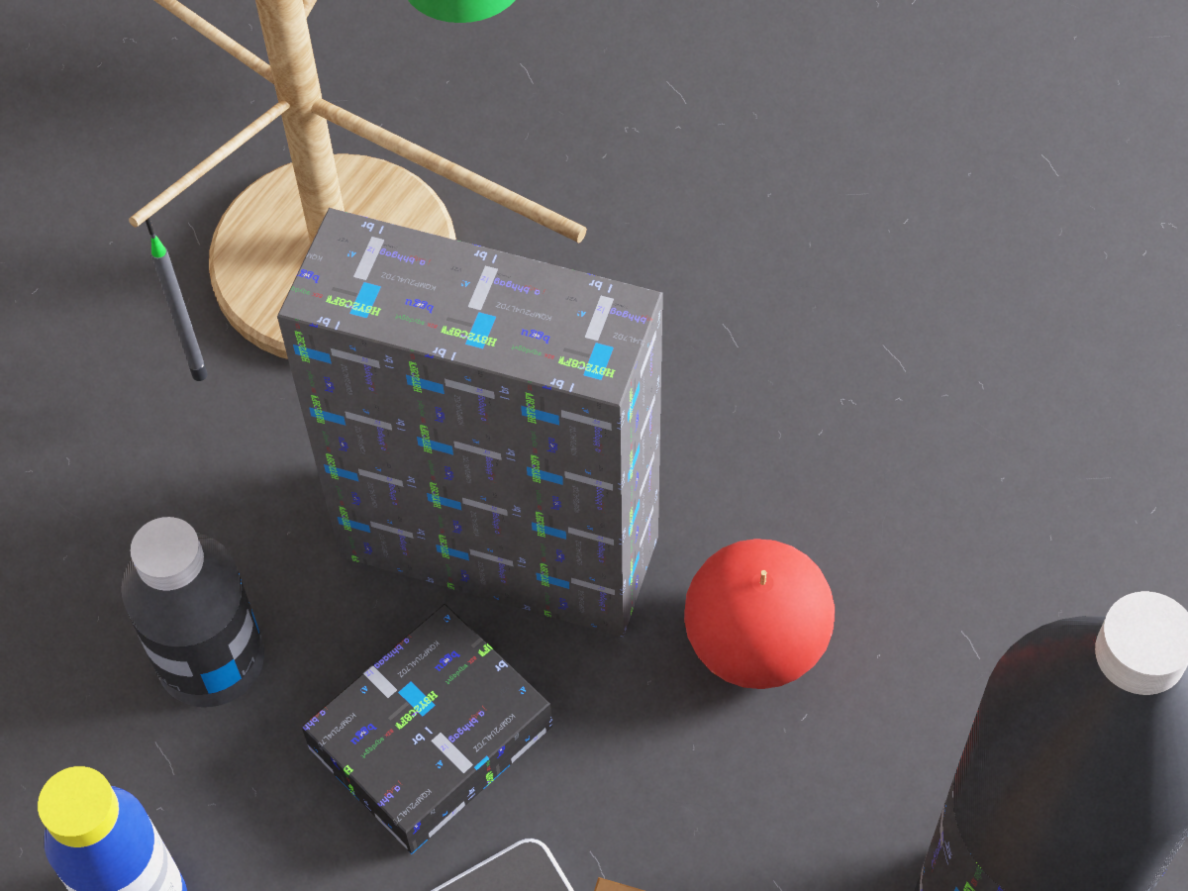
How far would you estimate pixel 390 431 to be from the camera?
0.925 m

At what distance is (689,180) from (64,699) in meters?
0.438

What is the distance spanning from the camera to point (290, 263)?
3.715 feet

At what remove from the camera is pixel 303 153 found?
41.33 inches

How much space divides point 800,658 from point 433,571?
188mm

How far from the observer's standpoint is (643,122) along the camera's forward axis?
1.195 metres

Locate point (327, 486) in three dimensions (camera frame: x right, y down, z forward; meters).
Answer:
(-0.126, 0.019, 0.993)

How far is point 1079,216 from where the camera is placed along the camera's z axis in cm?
115.6

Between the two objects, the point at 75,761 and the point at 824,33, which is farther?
the point at 824,33

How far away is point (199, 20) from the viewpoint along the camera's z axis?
40.33 inches

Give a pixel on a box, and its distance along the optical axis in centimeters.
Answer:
(480, 417), 88.9 centimeters

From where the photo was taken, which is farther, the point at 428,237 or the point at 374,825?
the point at 374,825

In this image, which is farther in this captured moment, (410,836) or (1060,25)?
(1060,25)

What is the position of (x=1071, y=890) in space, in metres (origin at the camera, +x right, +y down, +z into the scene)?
(0.176, 0.164, 0.779)

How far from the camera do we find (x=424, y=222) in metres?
1.145

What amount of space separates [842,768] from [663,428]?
20.5cm

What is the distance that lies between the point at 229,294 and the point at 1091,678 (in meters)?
0.572

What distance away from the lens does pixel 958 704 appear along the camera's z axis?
101.2 cm
